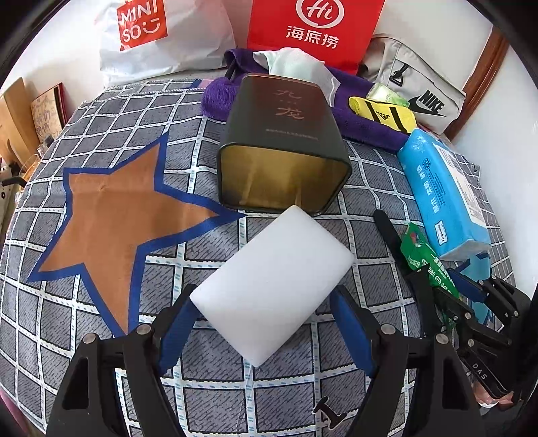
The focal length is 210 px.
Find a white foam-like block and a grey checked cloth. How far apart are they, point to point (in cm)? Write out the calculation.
White foam-like block: pixel (269, 287), depth ~ 9.7 cm
Grey checked cloth: pixel (215, 392), depth ~ 9.3 cm
Gap across the image ~ 7.5 cm
Depth gap = 9.7 - 9.3 = 0.4 cm
Straight-line distance = sqrt(gap across the image**2 + depth gap**2) = sqrt(7.5**2 + 0.4**2) = 7.5 cm
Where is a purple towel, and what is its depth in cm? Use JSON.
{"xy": [219, 94], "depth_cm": 17.4}
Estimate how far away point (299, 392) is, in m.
0.10
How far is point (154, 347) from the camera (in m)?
0.06
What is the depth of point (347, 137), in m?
0.22
